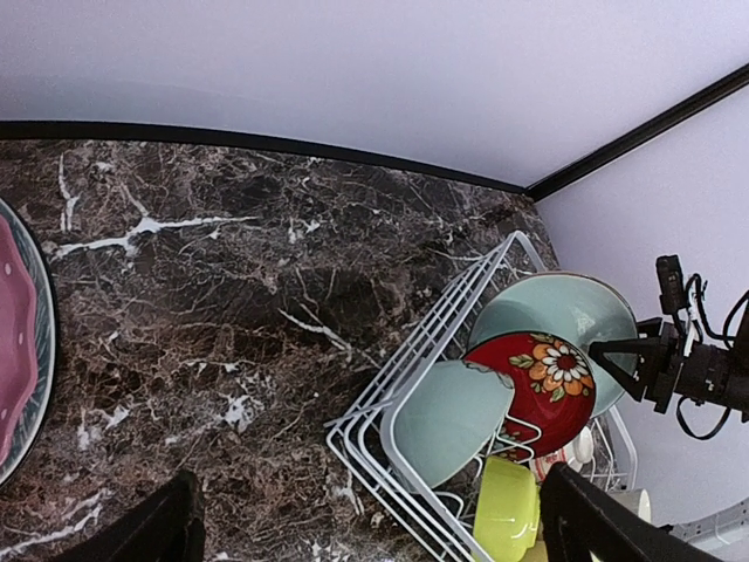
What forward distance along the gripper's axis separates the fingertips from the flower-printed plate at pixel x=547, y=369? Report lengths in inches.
9.3
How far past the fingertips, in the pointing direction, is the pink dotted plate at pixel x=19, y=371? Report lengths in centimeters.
6.4
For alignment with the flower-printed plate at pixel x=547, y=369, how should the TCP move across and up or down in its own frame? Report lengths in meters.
right by 0.176, down by 0.138
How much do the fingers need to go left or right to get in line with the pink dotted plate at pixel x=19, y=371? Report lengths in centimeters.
left by 19.5
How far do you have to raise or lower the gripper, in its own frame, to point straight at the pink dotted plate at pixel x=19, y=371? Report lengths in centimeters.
down by 2.4
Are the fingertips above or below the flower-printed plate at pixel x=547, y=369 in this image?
below
